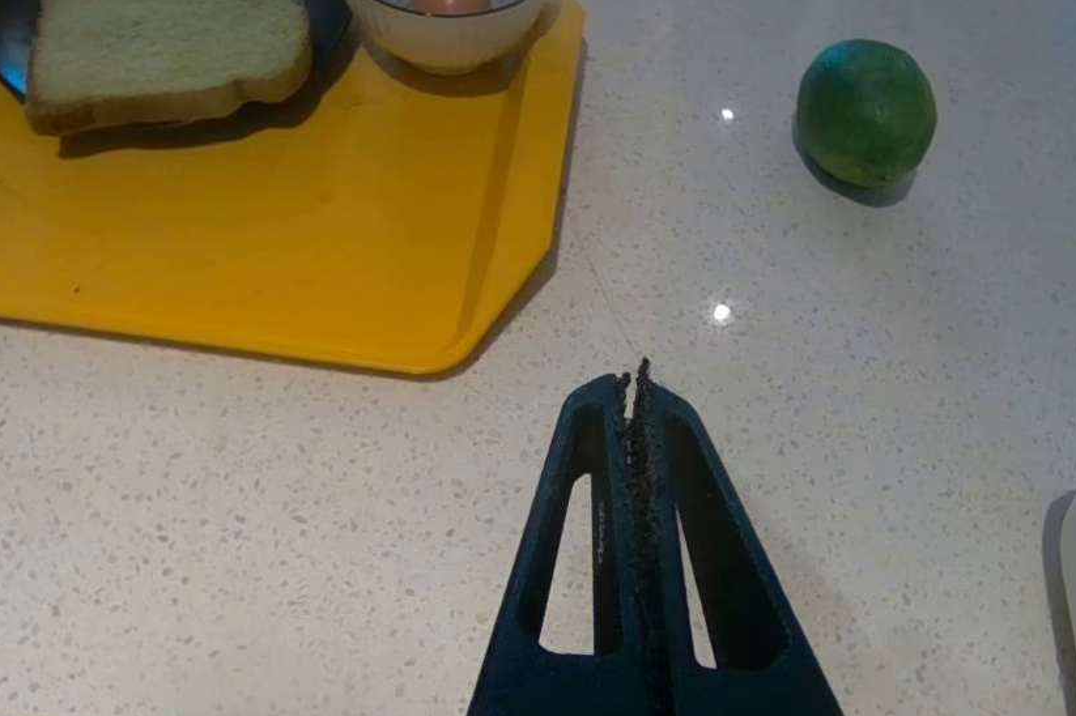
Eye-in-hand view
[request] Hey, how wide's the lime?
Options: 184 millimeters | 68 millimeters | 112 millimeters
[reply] 68 millimeters
